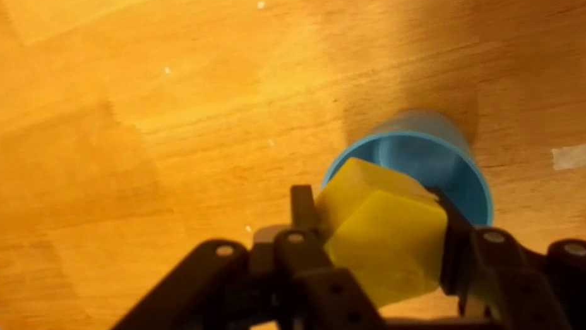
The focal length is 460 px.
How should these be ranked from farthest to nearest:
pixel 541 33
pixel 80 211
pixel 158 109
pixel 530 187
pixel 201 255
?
pixel 80 211, pixel 158 109, pixel 530 187, pixel 541 33, pixel 201 255

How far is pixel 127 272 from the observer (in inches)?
16.24

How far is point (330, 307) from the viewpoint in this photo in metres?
0.090

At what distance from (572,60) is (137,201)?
31.5cm

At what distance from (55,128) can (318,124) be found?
0.227 meters

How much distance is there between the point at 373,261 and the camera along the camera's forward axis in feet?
0.455

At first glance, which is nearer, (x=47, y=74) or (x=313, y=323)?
(x=313, y=323)

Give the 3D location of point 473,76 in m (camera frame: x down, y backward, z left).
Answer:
(-0.049, -0.260, -0.100)

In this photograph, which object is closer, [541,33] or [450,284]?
[450,284]

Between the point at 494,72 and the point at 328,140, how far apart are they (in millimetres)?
105

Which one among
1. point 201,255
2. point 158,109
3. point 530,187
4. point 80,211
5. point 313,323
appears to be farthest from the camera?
point 80,211

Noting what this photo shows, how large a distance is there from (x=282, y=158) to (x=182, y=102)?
0.272ft

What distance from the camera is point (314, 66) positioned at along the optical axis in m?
0.289

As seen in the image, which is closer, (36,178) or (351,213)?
(351,213)

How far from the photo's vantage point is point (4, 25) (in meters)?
0.365

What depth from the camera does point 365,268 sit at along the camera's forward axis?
139mm

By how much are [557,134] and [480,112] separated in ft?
0.138

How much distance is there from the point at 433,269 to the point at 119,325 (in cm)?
9.3

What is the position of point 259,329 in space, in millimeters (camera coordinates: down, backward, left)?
(138, -384, 28)

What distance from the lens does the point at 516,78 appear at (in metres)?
0.253

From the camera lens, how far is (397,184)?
0.148 m

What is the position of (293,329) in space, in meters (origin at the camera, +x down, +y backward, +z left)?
(0.038, -0.107, 0.000)

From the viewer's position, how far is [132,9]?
0.321 metres
